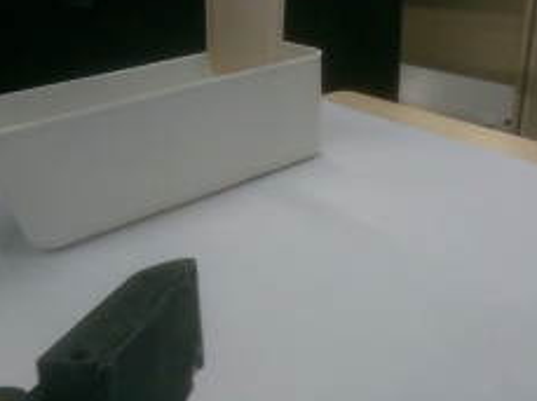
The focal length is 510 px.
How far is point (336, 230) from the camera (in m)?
0.375
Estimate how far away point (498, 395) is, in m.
0.242
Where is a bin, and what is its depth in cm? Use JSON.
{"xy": [151, 148], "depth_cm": 37.7}
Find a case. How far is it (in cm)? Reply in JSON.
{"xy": [245, 17], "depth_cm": 44.6}
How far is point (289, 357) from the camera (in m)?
0.270
